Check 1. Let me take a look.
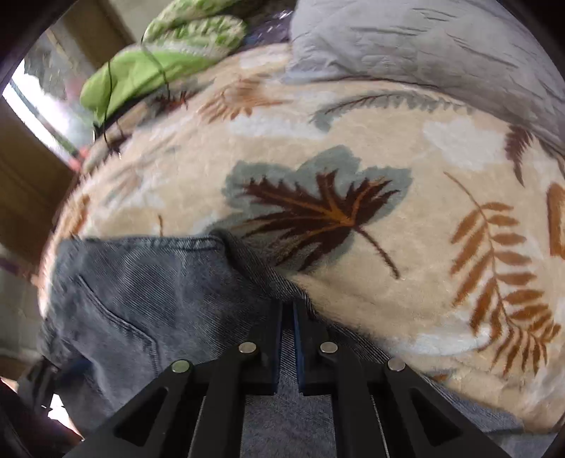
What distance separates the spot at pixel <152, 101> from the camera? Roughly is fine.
around 0.30 meters
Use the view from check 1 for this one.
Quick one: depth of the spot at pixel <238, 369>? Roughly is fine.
around 0.07 meters
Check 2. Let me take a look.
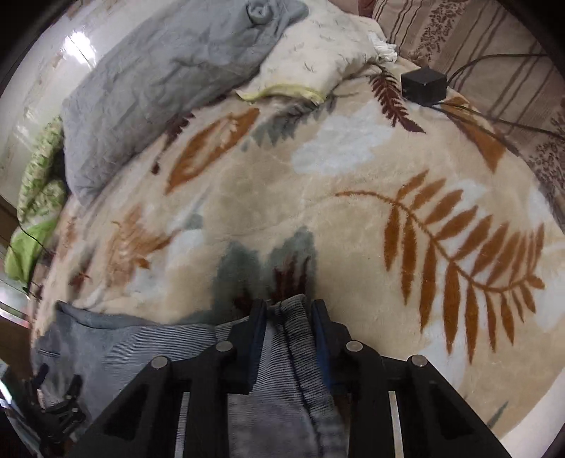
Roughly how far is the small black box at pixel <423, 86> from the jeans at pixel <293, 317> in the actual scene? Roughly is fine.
around 0.29 meters
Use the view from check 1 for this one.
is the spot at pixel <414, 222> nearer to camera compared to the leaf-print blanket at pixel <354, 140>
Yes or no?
yes
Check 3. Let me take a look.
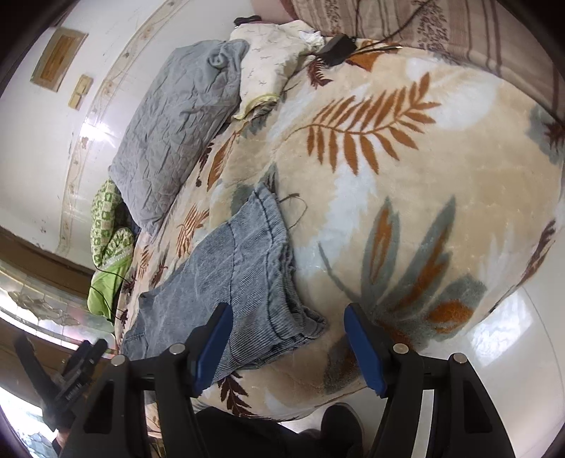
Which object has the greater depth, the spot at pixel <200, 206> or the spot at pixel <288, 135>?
the spot at pixel <200, 206>
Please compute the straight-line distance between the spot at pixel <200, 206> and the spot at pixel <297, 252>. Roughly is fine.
around 0.30 meters
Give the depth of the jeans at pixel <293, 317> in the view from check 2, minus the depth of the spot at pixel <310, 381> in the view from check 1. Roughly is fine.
0.06 meters
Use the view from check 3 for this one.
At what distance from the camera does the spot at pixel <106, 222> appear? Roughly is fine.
around 0.66 meters
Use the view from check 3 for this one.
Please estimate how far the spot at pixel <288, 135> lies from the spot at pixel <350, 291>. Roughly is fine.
around 0.22 meters
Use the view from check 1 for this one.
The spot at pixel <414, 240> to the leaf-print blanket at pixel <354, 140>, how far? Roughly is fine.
around 0.11 meters
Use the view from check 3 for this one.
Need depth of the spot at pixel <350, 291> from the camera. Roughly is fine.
around 0.15 meters
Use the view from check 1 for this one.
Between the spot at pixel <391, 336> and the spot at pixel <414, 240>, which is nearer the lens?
the spot at pixel <391, 336>
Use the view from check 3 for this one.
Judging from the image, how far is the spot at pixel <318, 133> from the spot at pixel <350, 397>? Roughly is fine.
around 0.58 meters
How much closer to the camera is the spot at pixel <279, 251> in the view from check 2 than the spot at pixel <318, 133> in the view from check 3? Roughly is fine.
0.06 meters
